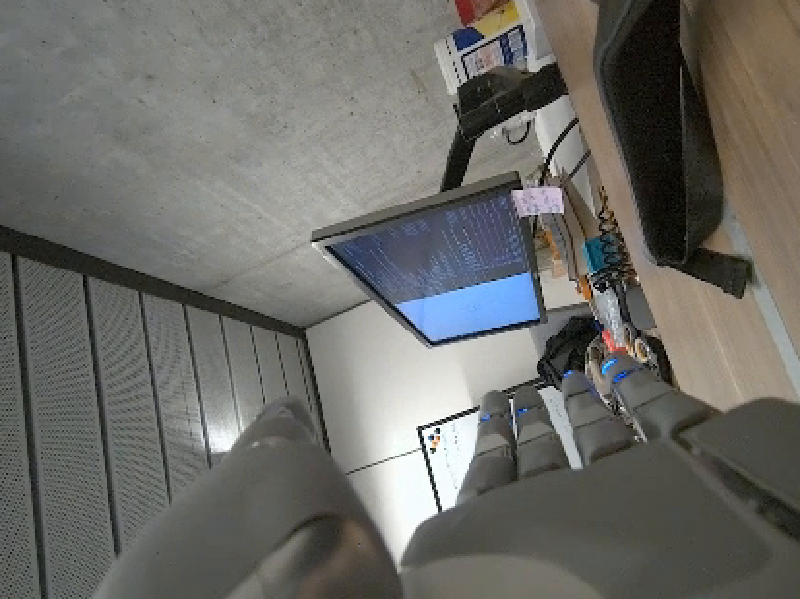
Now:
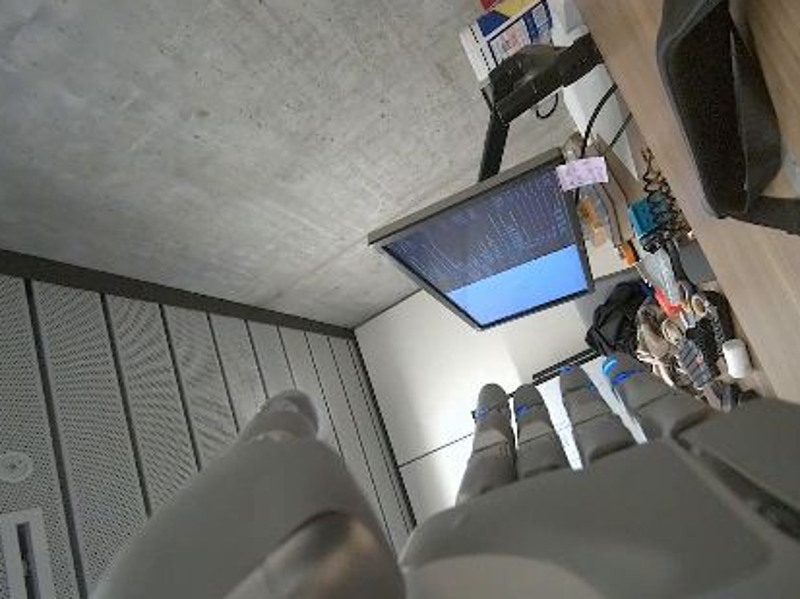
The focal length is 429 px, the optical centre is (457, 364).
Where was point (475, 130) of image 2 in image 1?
[446, 145]
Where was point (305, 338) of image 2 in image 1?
[249, 331]
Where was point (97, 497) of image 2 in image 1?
out of view
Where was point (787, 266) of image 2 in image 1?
[721, 324]
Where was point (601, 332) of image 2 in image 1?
[552, 363]
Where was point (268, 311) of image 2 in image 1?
[210, 298]
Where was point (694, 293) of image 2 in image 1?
[638, 337]
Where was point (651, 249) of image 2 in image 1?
[601, 287]
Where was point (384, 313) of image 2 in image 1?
[338, 316]
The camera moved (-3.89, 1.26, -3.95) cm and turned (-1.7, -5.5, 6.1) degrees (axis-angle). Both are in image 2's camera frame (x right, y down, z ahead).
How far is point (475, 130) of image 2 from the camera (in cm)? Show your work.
In image 1: (446, 145)
Lens distortion: small, but non-square pixels can throw off triangulation
Depth by eye: about 158.3 cm
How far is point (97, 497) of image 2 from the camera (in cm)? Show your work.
In image 1: out of view, so can't triangulate
Depth by eye: about 123.2 cm
